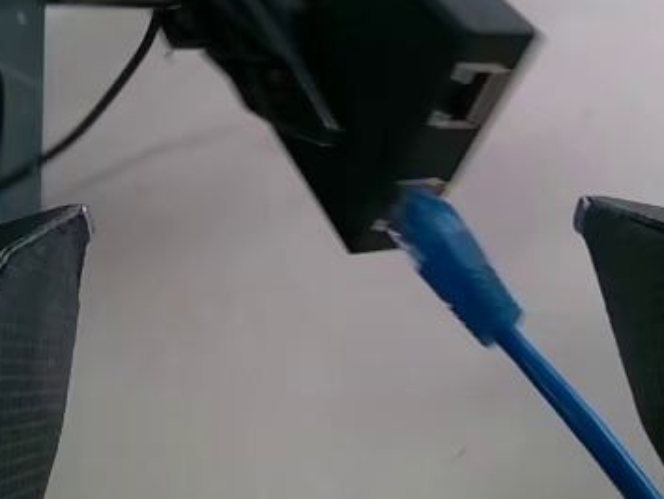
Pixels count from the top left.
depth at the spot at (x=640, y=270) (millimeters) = 91
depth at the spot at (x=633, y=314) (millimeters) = 93
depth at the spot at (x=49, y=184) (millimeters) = 342
